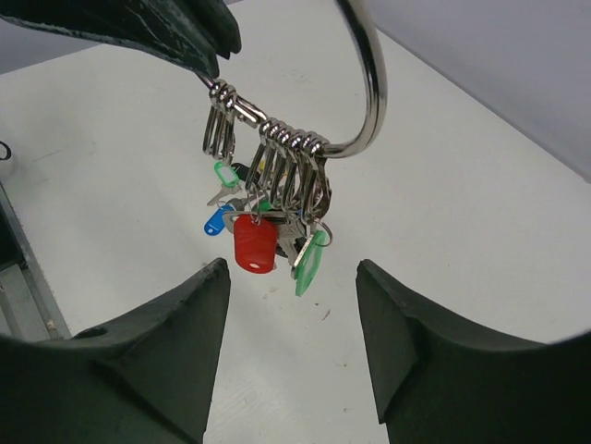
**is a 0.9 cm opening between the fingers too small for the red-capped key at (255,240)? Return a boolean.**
true

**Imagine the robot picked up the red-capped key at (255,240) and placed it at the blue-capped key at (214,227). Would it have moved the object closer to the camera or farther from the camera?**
farther

